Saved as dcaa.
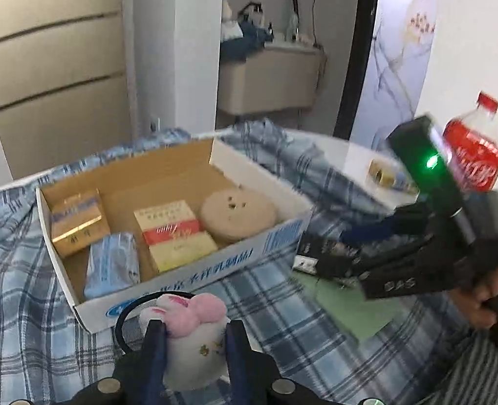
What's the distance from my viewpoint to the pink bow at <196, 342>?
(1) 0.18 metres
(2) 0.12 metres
(2) 0.12 metres
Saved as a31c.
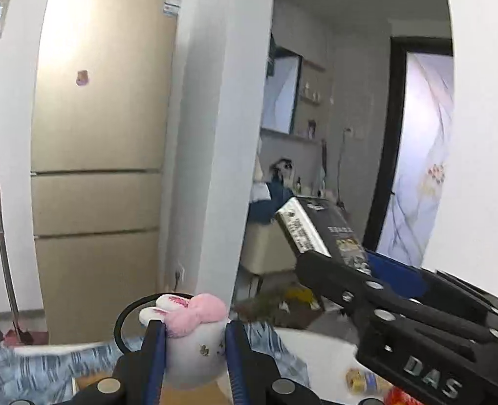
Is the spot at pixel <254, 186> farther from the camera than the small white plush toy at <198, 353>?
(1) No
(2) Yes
(2) Yes
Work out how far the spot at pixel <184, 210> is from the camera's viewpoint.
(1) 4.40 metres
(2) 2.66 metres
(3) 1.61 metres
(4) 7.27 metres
(3) 1.61 metres
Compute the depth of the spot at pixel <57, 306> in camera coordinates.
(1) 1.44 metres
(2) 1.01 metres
(2) 1.01 metres
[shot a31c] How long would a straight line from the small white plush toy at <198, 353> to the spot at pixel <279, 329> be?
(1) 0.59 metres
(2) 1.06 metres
(1) 0.59 metres
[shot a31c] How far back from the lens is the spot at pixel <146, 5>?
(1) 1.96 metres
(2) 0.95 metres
(2) 0.95 metres
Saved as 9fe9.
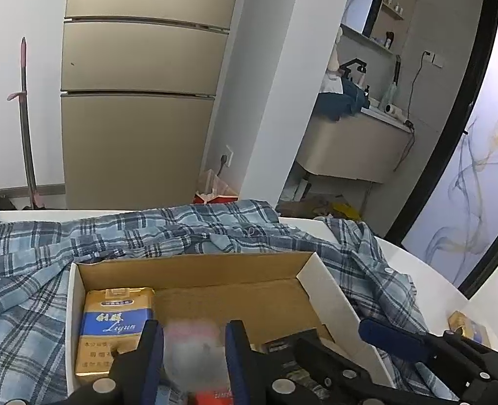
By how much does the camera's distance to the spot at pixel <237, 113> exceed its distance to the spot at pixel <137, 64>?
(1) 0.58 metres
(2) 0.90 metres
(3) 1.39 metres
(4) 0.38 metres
(1) 0.58 metres
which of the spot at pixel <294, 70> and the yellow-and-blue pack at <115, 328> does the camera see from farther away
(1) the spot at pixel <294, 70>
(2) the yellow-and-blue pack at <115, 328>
(1) the spot at pixel <294, 70>
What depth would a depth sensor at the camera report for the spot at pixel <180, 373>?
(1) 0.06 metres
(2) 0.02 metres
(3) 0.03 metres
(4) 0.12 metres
(4) 0.12 metres
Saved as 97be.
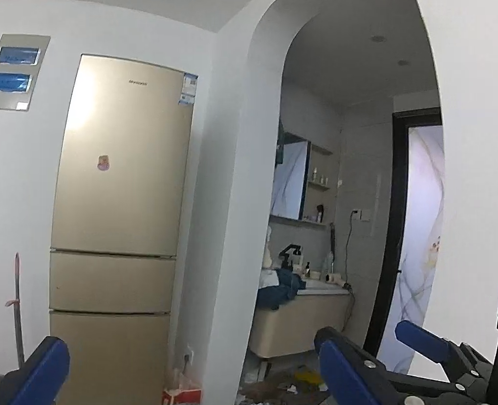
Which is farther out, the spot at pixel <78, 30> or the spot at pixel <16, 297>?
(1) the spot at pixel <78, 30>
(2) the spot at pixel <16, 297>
(1) the spot at pixel <78, 30>
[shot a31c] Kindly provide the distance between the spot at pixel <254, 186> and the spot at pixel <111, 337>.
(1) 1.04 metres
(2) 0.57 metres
(1) 1.04 metres
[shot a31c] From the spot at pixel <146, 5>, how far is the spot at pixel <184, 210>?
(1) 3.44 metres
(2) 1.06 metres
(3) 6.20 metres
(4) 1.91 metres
(2) 1.06 metres
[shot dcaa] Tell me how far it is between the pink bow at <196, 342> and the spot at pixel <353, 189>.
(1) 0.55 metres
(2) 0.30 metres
(2) 0.30 metres
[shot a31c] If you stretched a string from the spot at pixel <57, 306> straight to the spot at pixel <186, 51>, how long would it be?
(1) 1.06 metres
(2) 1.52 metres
(2) 1.52 metres
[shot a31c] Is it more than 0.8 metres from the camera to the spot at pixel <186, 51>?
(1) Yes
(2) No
(1) Yes
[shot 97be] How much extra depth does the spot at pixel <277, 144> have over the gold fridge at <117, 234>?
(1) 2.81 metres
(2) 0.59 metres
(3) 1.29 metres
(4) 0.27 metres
(2) 0.59 metres
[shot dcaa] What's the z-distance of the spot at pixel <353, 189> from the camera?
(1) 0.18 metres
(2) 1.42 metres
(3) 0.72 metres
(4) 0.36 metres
(4) 0.36 metres
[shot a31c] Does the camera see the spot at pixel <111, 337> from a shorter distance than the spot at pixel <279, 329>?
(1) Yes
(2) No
(2) No
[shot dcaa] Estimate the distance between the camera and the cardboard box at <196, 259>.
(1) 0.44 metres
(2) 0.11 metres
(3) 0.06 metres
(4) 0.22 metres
(4) 0.22 metres
